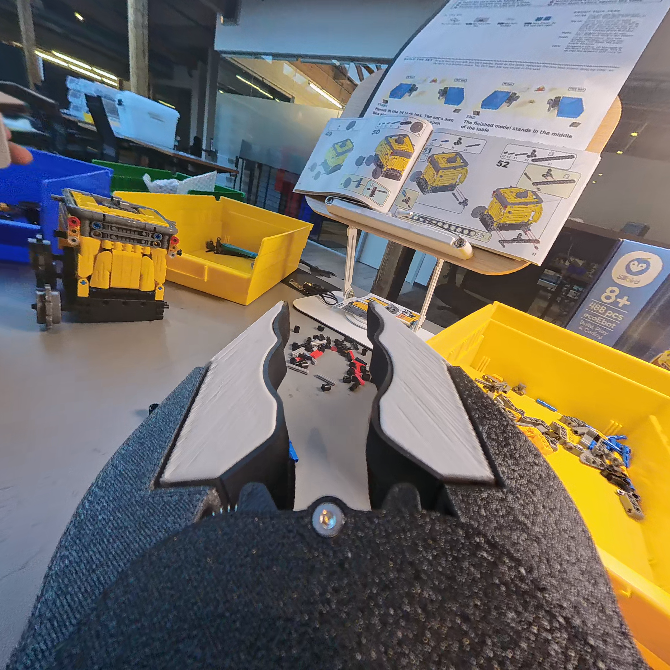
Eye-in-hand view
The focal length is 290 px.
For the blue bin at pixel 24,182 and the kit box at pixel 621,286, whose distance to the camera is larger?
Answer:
blue bin
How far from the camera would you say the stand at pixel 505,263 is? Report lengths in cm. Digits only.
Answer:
32.3
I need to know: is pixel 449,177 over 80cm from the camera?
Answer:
No.
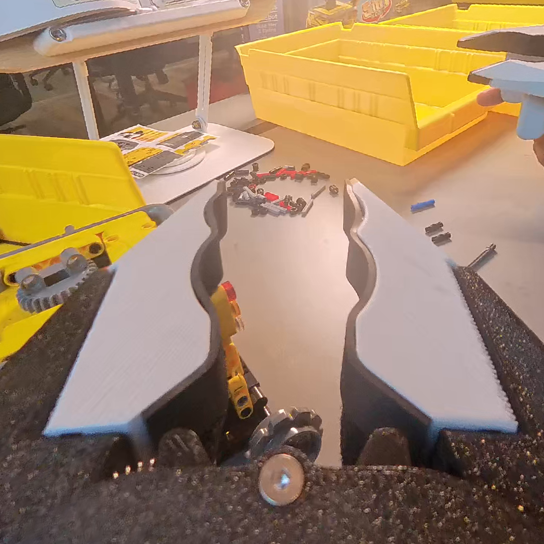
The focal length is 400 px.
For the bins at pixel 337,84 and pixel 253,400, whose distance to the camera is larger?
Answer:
bins at pixel 337,84
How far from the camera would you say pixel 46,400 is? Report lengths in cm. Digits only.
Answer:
7.1
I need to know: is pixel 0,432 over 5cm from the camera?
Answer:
Yes.
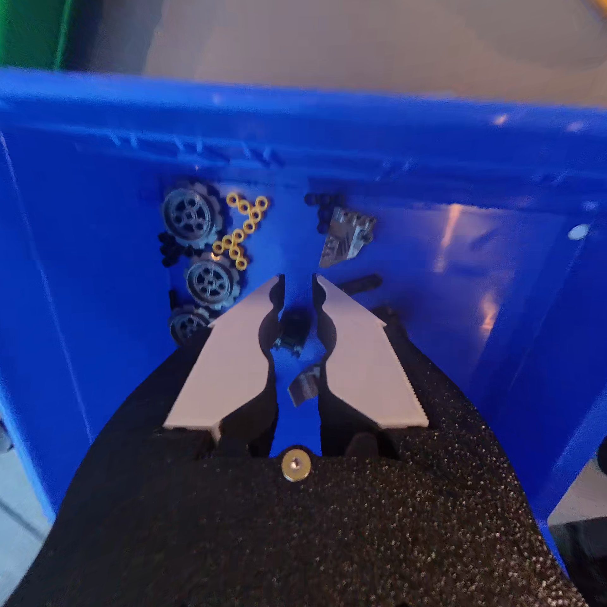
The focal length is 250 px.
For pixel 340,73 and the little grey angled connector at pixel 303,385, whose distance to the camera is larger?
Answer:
little grey angled connector at pixel 303,385
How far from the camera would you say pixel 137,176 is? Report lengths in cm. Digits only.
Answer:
14.2
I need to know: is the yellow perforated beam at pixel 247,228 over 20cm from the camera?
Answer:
No.
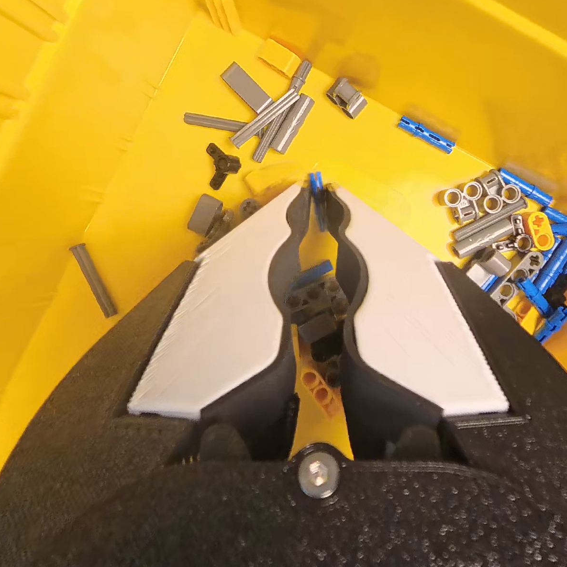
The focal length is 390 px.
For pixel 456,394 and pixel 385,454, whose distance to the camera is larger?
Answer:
pixel 385,454
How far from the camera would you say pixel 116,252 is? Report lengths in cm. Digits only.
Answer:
16.3
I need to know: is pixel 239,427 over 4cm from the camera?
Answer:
Yes.
